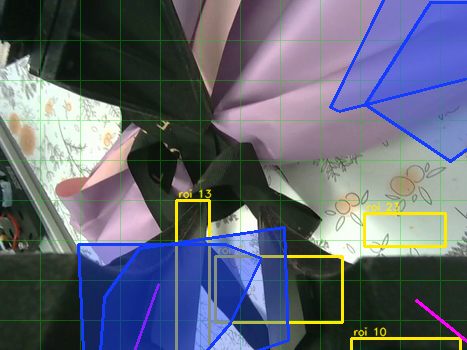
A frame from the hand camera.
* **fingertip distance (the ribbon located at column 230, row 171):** 24 millimeters
